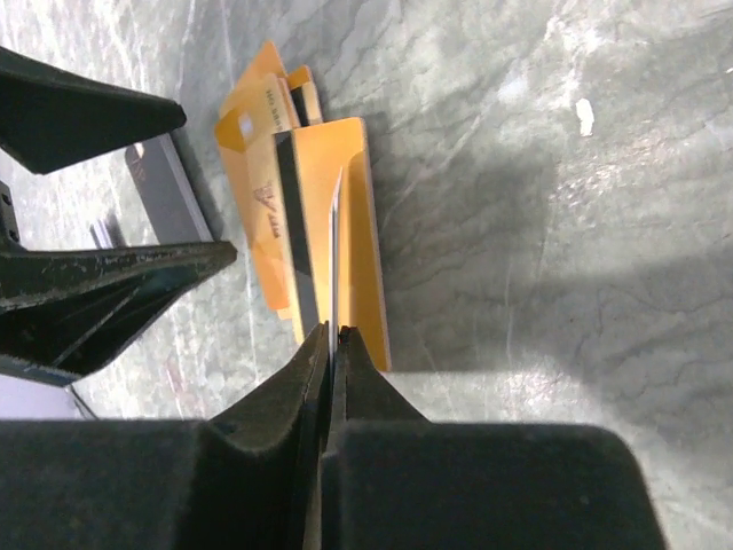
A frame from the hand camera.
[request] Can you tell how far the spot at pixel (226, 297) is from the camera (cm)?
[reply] Around 26.9cm
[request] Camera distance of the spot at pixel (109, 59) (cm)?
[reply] Around 30.8cm
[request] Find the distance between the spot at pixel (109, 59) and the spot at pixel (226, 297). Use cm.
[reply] Around 17.7cm
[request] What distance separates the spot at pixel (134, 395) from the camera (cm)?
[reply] Around 46.2cm
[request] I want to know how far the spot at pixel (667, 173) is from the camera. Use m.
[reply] Around 0.105m
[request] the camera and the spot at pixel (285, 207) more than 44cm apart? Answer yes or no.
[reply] No
